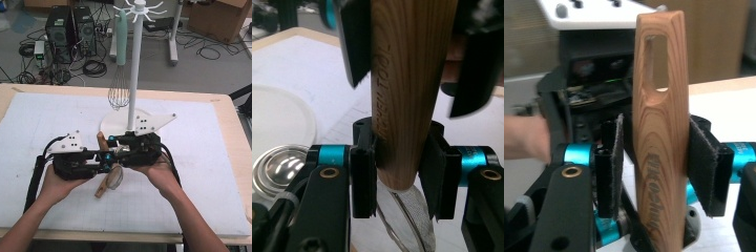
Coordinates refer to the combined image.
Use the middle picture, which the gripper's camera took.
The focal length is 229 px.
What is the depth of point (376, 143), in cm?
9.5
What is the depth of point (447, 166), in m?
0.080
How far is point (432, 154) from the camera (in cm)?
9.0
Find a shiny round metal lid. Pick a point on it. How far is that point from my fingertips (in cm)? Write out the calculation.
Where the fingertips would meet: at (393, 141), depth ≈ 11.4 cm
Shiny round metal lid: at (279, 170), depth ≈ 23.2 cm
Ahead = object depth − fingertip depth = 23.2 − 11.4 = 11.8 cm
Right of the fingertips ≈ -10.6 cm
Down from the fingertips ≈ 3.8 cm
Distance = √(ahead² + right² + down²) = √(11.8² + (-10.6)² + 3.8²) = 16.3 cm
